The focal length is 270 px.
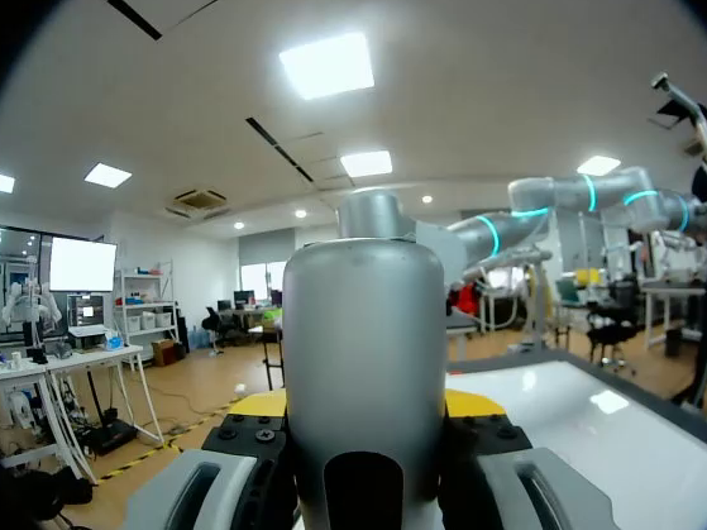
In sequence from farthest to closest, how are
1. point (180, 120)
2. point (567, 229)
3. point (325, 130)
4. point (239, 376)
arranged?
point (567, 229), point (239, 376), point (325, 130), point (180, 120)

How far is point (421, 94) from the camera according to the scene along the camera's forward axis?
196.3 cm

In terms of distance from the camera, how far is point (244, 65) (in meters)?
1.421

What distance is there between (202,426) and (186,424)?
17.5 cm

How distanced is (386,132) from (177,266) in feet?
14.513

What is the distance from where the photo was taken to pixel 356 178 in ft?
12.519

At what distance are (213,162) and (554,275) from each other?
6313 millimetres

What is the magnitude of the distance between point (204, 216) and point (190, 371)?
9.125ft

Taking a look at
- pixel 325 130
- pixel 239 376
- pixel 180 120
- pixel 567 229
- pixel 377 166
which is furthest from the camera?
pixel 567 229

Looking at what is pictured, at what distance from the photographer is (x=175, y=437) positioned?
1390 millimetres

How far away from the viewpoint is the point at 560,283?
2.051 meters

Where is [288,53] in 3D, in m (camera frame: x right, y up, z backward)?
(-0.456, 1.407, -1.337)

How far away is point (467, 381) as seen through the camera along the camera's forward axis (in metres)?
0.619

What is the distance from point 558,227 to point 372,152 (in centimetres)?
444.4

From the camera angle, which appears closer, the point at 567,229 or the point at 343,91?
the point at 343,91

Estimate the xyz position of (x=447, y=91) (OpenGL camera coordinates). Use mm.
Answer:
(788, 1541, -1897)

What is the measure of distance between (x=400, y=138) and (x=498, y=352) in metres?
2.889

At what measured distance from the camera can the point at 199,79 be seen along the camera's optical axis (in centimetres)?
140.8

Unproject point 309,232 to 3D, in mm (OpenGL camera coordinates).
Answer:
(-926, 687, -5527)

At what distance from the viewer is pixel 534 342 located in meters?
1.925

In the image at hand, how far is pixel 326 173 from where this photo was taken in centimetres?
357.6

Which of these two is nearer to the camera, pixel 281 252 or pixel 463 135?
pixel 463 135

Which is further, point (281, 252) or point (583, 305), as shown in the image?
point (281, 252)
